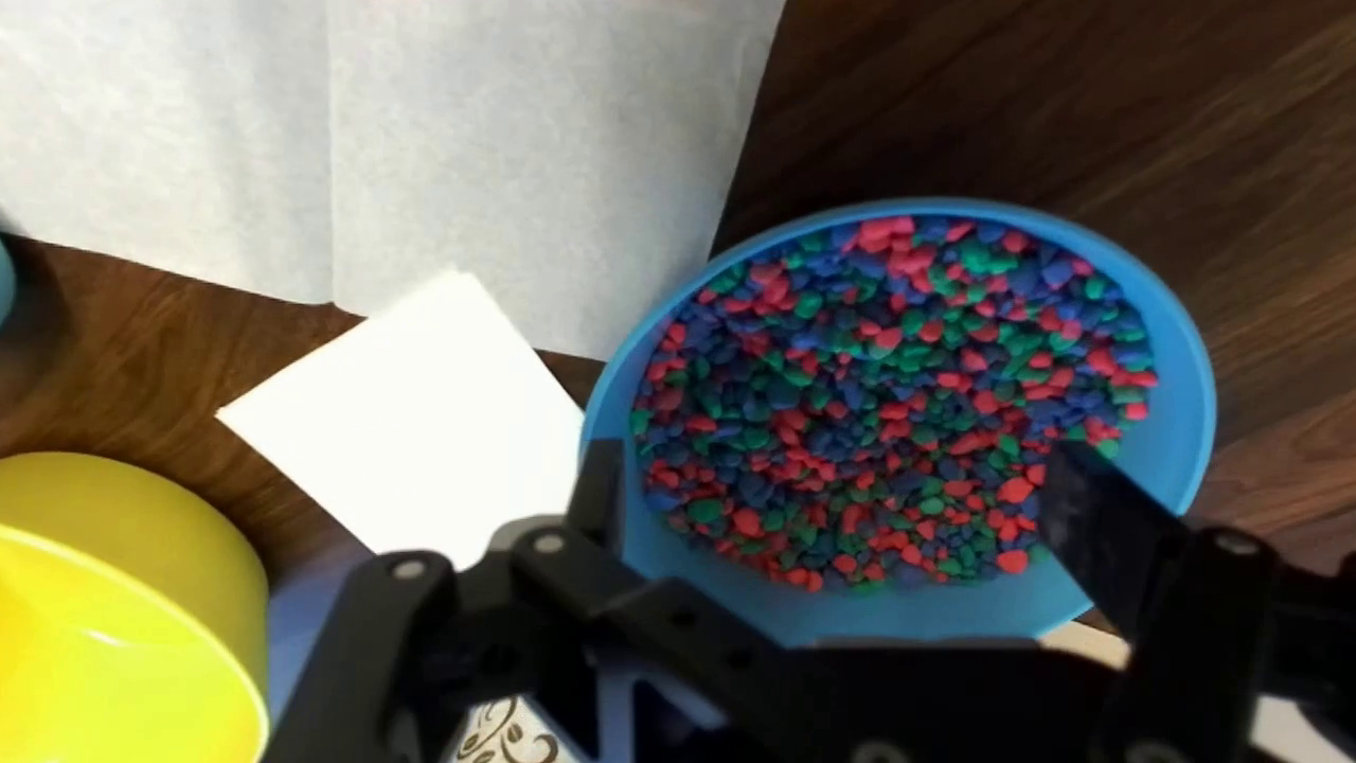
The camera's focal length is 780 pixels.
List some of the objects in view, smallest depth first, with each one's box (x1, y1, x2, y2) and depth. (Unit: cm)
1. blue object: [1041, 256, 1074, 289]; 19.2 cm
2. blue bowl: [583, 198, 1216, 645]; 22.1 cm
3. white paper towel: [0, 0, 332, 302]; 23.3 cm
4. white paper towel: [329, 0, 782, 358]; 23.4 cm
5. colorful gravel: [631, 216, 1157, 591]; 24.3 cm
6. yellow bowl: [0, 453, 268, 763]; 35.2 cm

